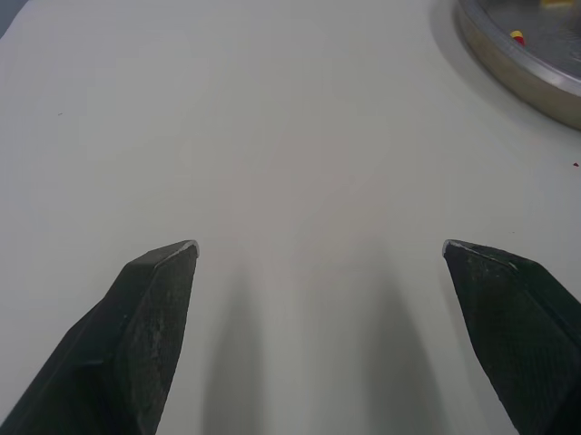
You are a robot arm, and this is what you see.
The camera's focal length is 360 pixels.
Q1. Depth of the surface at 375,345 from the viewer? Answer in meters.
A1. 0.117 meters

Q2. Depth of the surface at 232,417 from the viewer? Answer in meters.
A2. 0.108 meters

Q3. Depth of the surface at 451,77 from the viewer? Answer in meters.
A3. 0.189 meters

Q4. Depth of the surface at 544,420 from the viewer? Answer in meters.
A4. 0.063 meters

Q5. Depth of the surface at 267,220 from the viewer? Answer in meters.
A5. 0.147 meters

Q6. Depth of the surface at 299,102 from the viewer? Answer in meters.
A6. 0.189 meters

